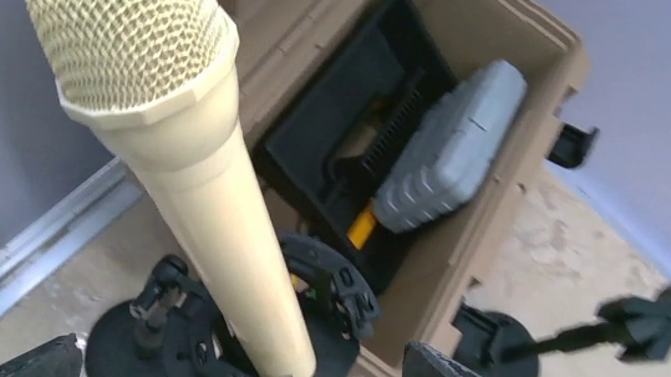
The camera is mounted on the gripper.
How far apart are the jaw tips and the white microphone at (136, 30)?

About 8.5 centimeters.

